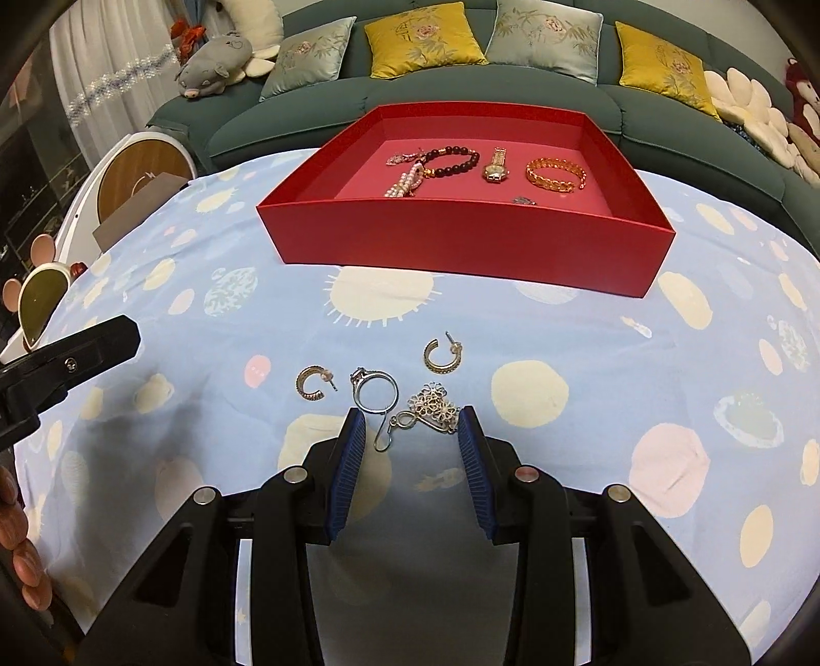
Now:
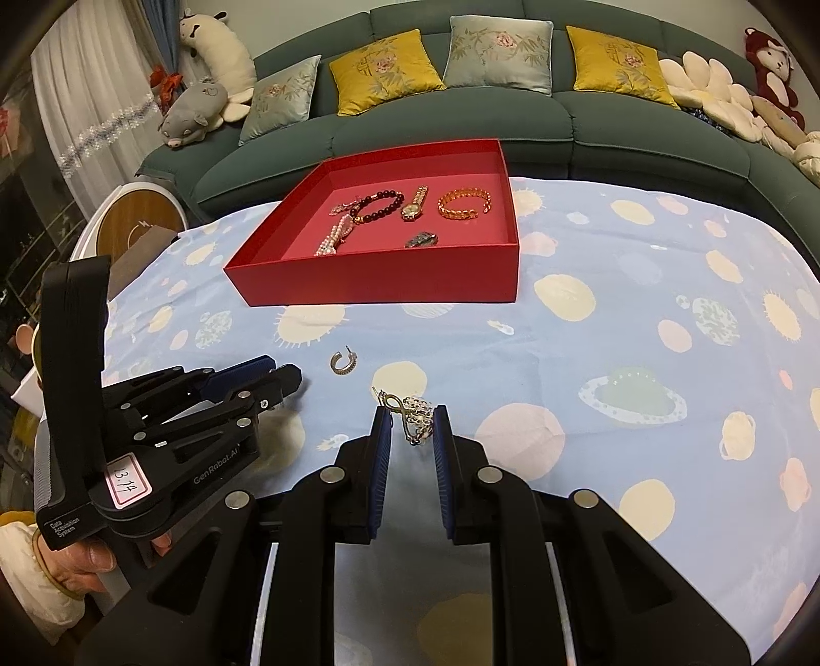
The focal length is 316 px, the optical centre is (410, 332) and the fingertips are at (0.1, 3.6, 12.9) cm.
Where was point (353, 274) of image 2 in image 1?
[444, 231]
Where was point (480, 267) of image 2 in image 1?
[618, 247]
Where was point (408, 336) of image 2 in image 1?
[529, 326]
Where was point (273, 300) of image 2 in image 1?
[320, 257]
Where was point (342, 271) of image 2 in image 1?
[428, 224]
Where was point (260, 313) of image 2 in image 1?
[301, 273]
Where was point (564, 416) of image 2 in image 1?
[705, 439]
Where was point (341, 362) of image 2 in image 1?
[437, 355]
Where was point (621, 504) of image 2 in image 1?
[742, 531]
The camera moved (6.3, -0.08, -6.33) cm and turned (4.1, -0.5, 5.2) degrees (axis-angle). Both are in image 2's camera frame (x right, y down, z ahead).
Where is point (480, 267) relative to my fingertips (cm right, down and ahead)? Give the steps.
Same point in image 1: (618, 247)
Lens distortion: too large to triangulate
Depth ≈ 19.3 cm
Right of the camera ≈ 4.4 cm
Down from the camera ≈ -4.1 cm
Offset = (right, down, depth) - fingertips = (4.4, -4.1, 19.3) - (0.1, 3.6, 12.9) = (4.3, -7.7, 6.4) cm
Between the fingers? no
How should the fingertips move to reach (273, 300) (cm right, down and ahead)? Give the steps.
Same point in image 1: (320, 257)
Lens distortion: too large to triangulate
Depth ≈ 25.9 cm
Right of the camera ≈ -12.1 cm
Down from the camera ≈ -2.8 cm
Offset = (right, down, depth) - fingertips = (-12.1, -2.8, 25.9) - (0.1, 3.6, 12.9) = (-12.2, -6.4, 13.0) cm
Between the fingers? no
